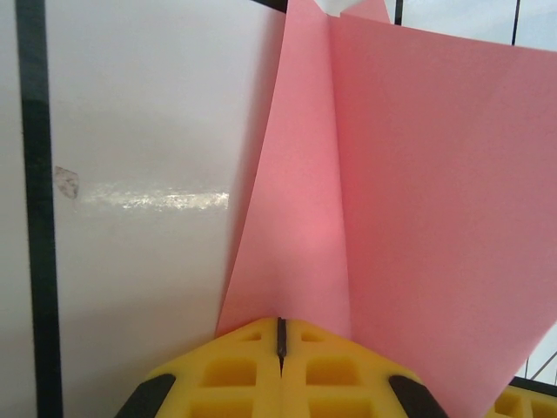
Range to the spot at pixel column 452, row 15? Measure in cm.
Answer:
13.3
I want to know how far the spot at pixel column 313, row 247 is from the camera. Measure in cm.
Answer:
10.2
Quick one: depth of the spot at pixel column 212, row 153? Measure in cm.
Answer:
7.8
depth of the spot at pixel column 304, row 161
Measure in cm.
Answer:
9.5
